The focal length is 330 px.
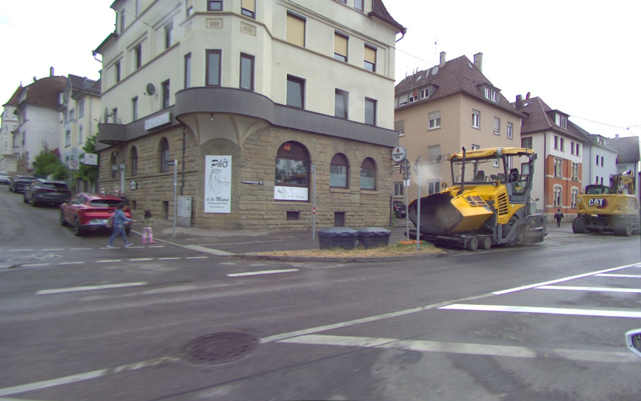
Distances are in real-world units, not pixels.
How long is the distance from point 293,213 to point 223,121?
676 centimetres

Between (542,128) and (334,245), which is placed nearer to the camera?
(334,245)

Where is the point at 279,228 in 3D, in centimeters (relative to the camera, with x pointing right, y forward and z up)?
(-217, 1652, -121)

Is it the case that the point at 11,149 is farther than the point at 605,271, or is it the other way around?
the point at 11,149

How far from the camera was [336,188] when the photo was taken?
18561mm

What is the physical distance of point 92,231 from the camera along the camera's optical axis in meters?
12.8

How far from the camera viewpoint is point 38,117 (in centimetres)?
5088

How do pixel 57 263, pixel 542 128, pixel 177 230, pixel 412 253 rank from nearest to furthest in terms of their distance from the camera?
pixel 57 263 → pixel 412 253 → pixel 177 230 → pixel 542 128

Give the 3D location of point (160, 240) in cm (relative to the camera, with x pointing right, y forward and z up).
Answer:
(-578, 1166, -126)

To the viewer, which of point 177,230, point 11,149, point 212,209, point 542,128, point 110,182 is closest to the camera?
point 177,230

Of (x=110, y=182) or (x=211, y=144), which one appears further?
(x=110, y=182)

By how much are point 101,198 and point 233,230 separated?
503cm

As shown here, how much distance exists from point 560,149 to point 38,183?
48577 mm

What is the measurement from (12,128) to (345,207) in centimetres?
7810

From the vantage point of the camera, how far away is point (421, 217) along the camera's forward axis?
43.6 feet

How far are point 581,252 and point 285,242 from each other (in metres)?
10.0

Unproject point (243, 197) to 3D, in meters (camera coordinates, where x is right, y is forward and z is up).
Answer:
(-3.70, 15.37, 0.25)

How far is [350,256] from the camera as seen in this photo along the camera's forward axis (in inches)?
341

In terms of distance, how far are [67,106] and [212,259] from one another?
4977 centimetres

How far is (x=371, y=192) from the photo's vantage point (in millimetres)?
20270

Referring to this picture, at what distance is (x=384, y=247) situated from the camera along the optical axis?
969 cm

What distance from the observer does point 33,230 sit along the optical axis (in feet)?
39.1

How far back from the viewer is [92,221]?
473 inches
